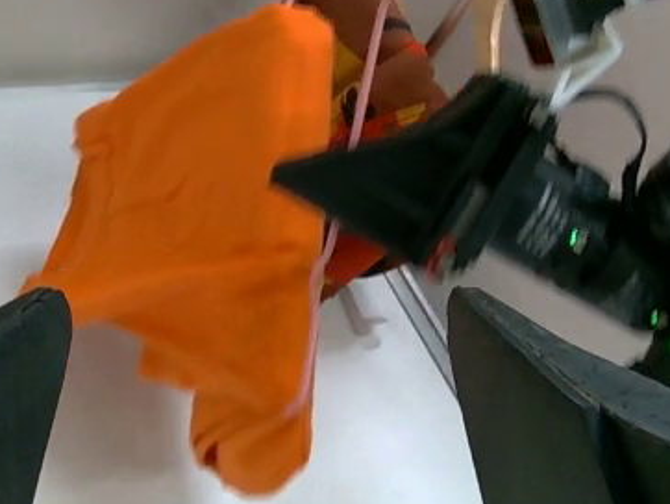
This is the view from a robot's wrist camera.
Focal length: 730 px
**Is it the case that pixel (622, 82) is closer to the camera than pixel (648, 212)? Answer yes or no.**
no

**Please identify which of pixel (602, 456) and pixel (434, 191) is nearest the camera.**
That's pixel (602, 456).

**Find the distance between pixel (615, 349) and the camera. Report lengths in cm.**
Approximately 79.3 cm.

